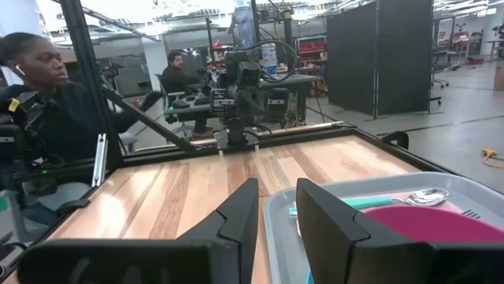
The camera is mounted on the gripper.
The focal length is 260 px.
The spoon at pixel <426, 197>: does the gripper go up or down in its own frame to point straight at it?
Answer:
down
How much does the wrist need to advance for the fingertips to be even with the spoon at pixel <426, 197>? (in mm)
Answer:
about 259 millimetres
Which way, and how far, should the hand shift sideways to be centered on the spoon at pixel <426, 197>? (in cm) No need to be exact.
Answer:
27 centimetres to the right
